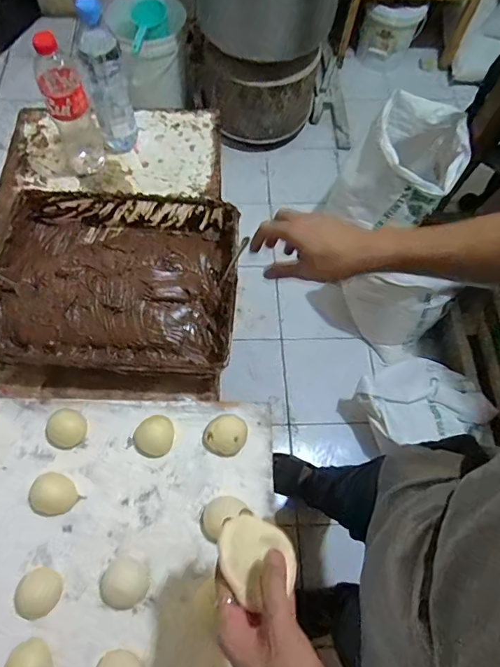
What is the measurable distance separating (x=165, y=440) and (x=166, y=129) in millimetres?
607

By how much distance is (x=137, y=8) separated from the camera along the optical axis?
1.632 meters

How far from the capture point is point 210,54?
6.218 feet

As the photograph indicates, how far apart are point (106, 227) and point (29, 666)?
0.618m

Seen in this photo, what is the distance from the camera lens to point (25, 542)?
1.742 ft

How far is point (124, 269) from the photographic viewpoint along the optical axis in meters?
0.668

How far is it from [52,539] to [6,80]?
7.514 feet

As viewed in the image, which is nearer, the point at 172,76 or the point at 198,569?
the point at 198,569

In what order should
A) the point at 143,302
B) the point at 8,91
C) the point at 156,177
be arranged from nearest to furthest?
the point at 143,302 < the point at 156,177 < the point at 8,91

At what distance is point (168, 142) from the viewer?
0.851m

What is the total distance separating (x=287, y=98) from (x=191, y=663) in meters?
1.761

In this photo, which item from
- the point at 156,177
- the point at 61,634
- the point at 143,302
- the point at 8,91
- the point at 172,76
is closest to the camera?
the point at 61,634

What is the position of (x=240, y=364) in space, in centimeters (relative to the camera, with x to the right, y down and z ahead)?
(-1.6, 4.5, 63.9)

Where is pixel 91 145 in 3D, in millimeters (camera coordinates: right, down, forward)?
(-293, -345, 803)

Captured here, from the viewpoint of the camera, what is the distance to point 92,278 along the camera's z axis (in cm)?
65.8

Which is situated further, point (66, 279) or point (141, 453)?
point (66, 279)

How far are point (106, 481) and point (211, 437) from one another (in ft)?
0.490

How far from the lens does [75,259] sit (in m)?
0.678

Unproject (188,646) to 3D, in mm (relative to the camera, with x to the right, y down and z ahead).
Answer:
(-72, 357, 496)

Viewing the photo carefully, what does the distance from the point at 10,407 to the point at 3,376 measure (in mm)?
63

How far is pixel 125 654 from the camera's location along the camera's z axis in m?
0.490

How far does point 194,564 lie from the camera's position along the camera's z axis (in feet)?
1.750

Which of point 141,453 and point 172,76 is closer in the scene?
point 141,453
